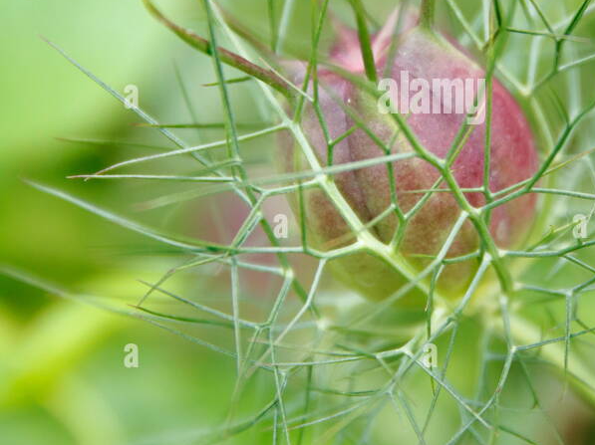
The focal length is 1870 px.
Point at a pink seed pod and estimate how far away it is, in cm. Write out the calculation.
Position in the image: (413, 157)
Edge pixels: (411, 19), (438, 290)
Size in the image = √((438 − 411)² + (290 − 19)²) = 272 px
Physical size ≈ 2.6 cm
Distance = focal length × physical size ÷ size in the image = 1870 × 2.6 ÷ 272 = 17.9 cm
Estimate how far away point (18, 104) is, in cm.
27.5
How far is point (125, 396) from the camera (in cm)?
28.2
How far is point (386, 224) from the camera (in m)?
0.180
